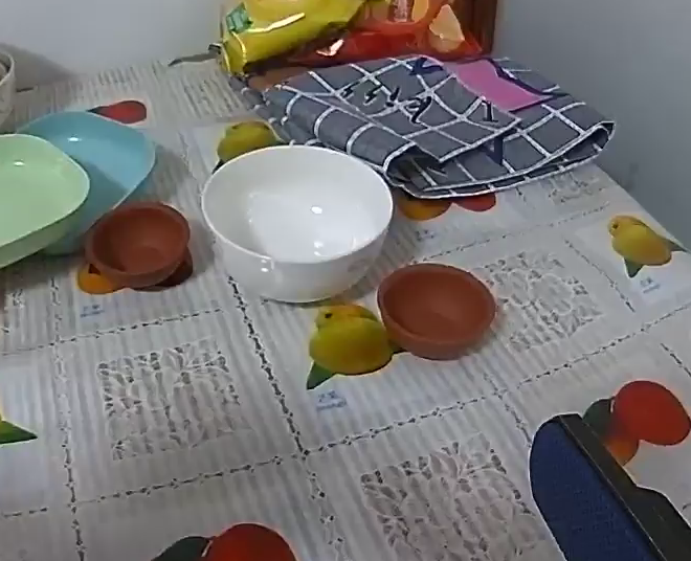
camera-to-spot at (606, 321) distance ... 16.2 inches.
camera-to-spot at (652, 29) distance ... 22.6 inches.
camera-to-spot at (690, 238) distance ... 24.0 inches.
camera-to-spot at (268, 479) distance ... 12.7 inches.
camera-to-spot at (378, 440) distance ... 13.5 inches.
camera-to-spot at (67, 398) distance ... 13.8 inches.
